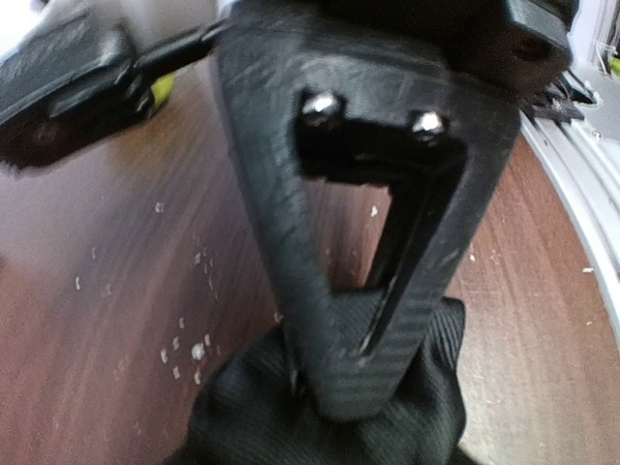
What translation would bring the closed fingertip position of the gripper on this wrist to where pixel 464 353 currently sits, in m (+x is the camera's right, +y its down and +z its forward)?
(0.054, -0.011, 0.018)

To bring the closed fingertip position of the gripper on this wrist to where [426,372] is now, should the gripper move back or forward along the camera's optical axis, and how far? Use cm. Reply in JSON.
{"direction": "back", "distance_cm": 2.8}

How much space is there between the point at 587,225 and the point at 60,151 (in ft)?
0.800

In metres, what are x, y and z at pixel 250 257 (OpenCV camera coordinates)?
(-0.032, 0.007, 0.151)

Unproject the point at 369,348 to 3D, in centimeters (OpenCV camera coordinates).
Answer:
(1.0, 2.1, 6.3)

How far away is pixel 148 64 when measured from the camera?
64 mm

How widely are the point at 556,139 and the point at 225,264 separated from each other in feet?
0.865

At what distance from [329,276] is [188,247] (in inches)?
2.93

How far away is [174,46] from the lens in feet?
0.214

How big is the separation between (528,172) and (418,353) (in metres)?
0.177

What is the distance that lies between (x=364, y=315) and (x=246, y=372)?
0.034 m

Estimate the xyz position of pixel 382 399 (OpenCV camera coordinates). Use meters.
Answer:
(0.013, 0.033, 0.063)

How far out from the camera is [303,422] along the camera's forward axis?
0.067 meters

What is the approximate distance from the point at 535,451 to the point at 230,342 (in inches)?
4.86

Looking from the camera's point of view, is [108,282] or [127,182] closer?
[108,282]

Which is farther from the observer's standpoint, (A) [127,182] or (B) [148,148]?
(B) [148,148]

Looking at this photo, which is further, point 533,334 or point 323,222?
point 323,222

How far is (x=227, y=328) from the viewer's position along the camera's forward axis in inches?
4.96

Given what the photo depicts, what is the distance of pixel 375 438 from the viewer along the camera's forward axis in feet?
0.198

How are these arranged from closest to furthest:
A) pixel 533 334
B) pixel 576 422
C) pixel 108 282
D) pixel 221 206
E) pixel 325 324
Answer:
pixel 325 324
pixel 576 422
pixel 533 334
pixel 108 282
pixel 221 206

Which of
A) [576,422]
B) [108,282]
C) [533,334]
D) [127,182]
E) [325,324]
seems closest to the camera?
[325,324]

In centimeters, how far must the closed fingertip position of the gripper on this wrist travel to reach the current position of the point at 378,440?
3.7

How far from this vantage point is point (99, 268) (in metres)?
0.152

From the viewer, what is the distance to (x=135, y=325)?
0.421 ft

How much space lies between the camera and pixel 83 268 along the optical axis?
15.3 cm

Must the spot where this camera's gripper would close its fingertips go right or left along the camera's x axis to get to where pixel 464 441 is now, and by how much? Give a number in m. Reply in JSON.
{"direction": "right", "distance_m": 0.034}

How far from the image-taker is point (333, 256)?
0.147 meters
